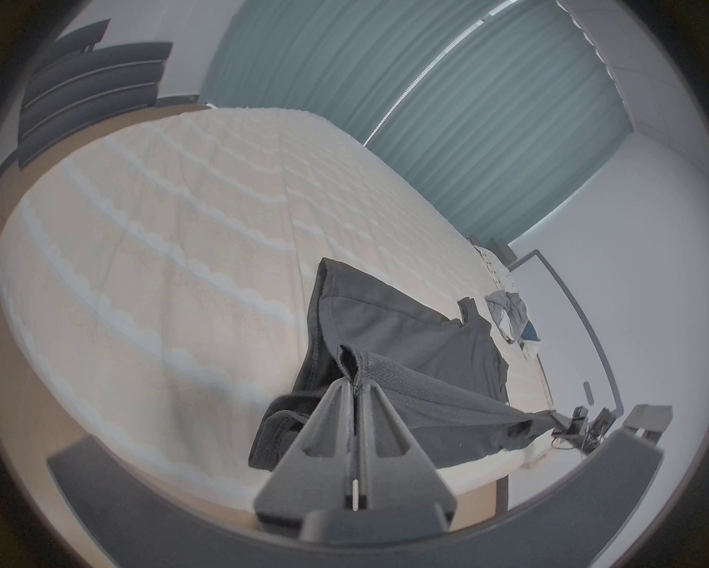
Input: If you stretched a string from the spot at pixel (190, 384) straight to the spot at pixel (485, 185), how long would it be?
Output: Approximately 201.9 cm.
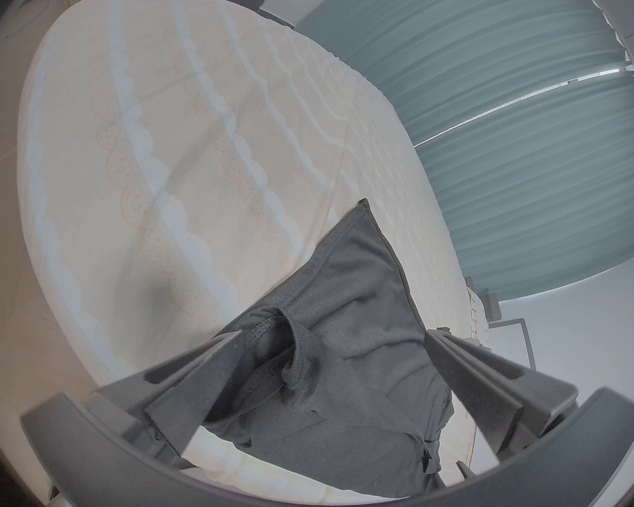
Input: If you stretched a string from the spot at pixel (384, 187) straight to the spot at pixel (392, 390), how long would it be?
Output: Approximately 36.5 cm.
